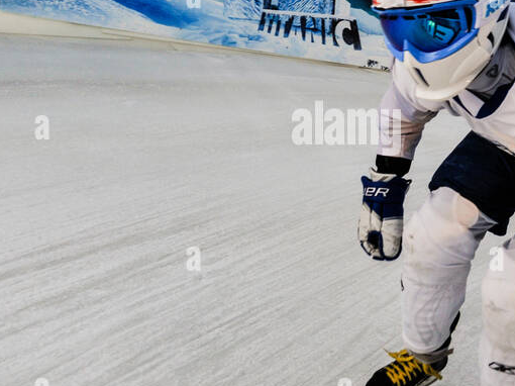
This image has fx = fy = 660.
Relative to the camera, the white helmet sits at a depth of 1172mm.
Relative to the camera, the blue goggle lens sits at a depth of 1197mm.
Relative to the camera, the surface at <427, 295> sits at a depth of 1348mm.
